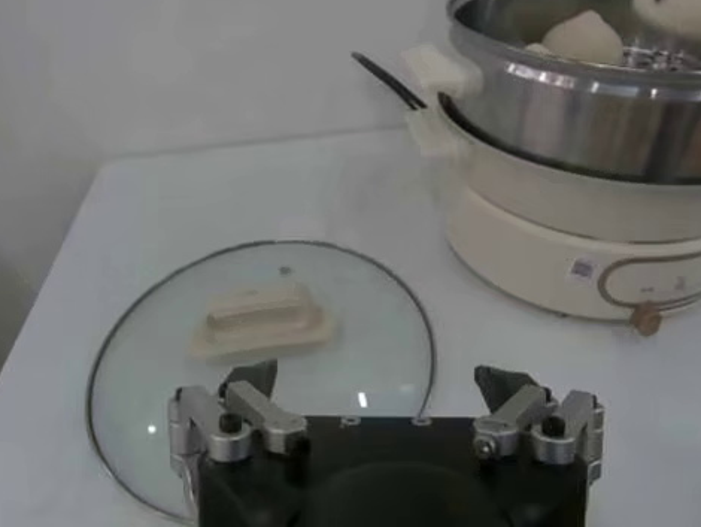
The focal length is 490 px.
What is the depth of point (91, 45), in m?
0.57
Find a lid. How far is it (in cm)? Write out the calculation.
Location: (300, 297)
Endpoints: (88, 433), (410, 292)
Apparent span = sqrt((410 - 88)^2 + (433 - 292)^2) = 352 px
Physical span: about 27.7 cm
Depth = focal length * physical span / apparent span = 490 * 27.7 / 352 = 38.6 cm
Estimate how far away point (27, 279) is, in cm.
72.9
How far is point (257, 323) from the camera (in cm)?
38.8
